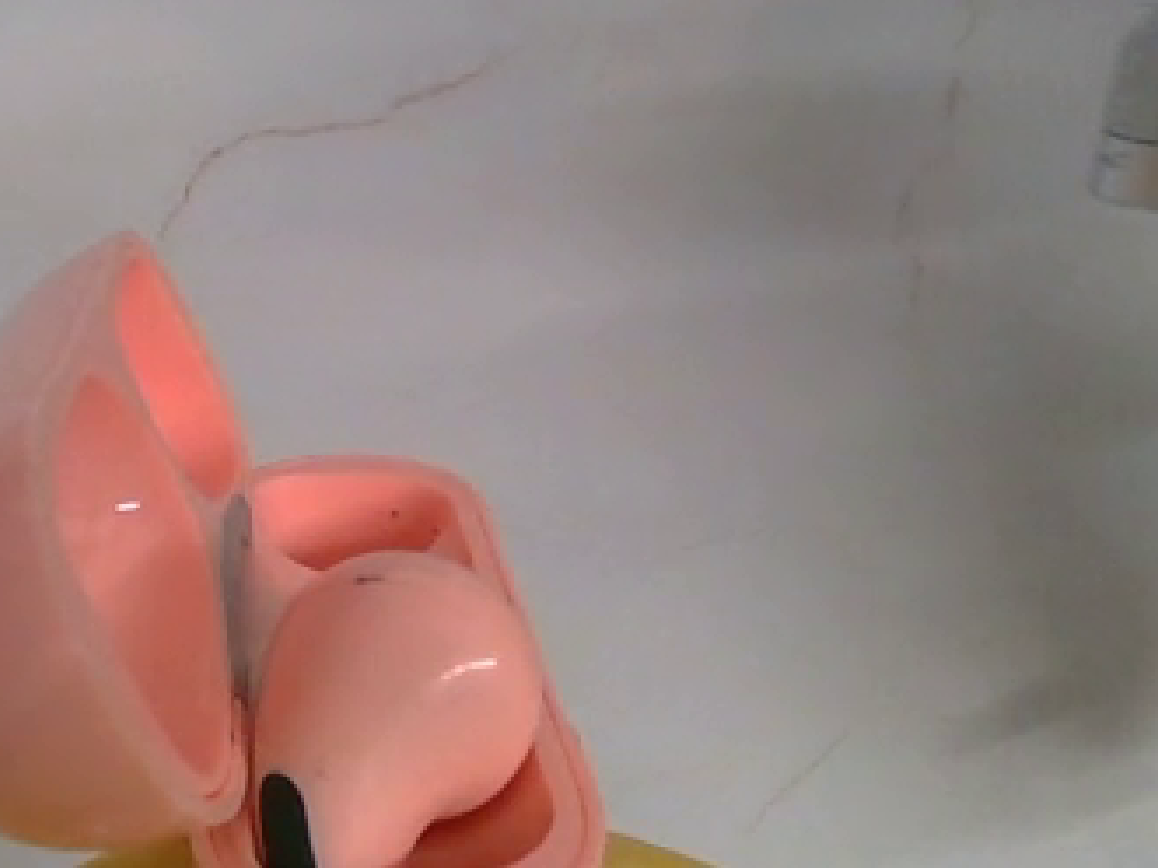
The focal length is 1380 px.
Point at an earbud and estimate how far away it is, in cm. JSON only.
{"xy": [400, 687], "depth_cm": 7.4}
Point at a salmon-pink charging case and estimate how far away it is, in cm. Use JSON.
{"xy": [82, 572], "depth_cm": 7.1}
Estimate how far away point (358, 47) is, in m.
0.313
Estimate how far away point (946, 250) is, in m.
0.313
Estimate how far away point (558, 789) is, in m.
0.076
